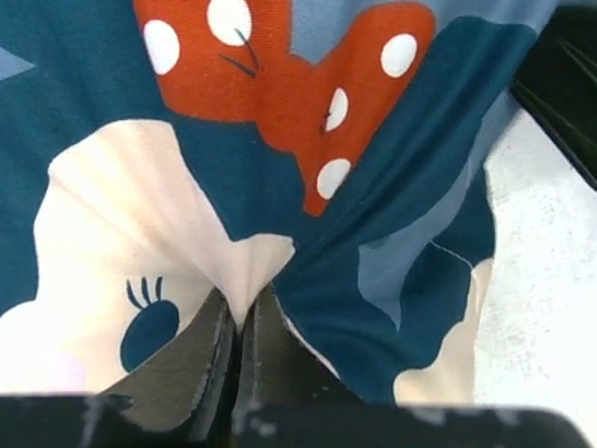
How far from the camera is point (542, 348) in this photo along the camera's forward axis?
39.9 cm

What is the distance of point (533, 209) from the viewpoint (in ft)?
1.249

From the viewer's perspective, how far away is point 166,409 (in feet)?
0.232

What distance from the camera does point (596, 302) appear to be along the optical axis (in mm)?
397

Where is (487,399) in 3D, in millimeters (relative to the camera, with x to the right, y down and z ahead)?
(126, 117, 401)

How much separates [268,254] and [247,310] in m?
0.023

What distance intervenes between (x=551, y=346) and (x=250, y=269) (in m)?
0.325

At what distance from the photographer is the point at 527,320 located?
394 mm

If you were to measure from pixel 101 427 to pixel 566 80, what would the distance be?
20.9 cm

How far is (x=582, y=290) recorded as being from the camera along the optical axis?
0.395 m

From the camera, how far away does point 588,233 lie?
0.388 metres

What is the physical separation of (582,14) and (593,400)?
0.307 metres

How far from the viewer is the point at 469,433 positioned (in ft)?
0.107

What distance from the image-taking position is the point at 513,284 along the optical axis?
38.8cm

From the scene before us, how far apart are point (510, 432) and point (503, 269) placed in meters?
0.373

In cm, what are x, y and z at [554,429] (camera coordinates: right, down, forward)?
(1.4, 1.1, 3.4)

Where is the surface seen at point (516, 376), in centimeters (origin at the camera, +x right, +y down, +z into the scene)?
(14.5, 10.2, 40.1)

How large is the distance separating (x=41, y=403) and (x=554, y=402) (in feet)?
1.422
